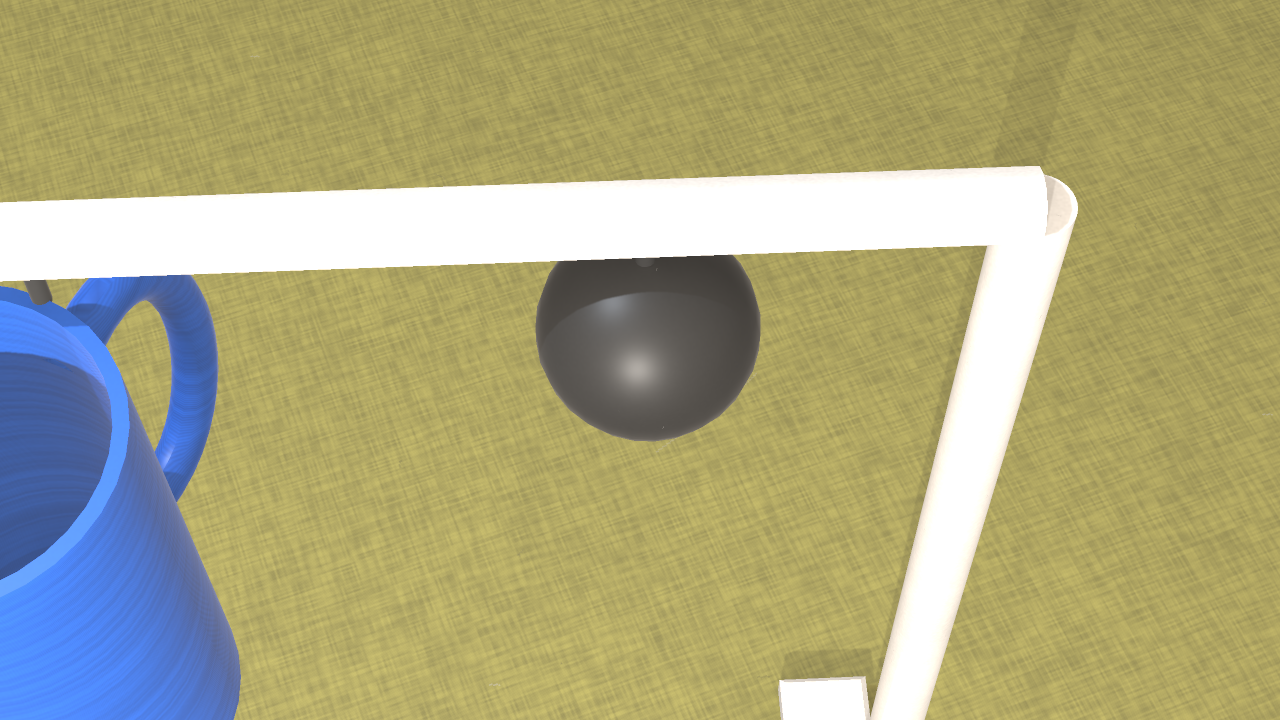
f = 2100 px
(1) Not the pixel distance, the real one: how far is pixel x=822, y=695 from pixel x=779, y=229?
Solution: 38.7cm
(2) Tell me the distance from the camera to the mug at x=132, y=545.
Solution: 37.6cm
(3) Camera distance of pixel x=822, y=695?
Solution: 72.5cm
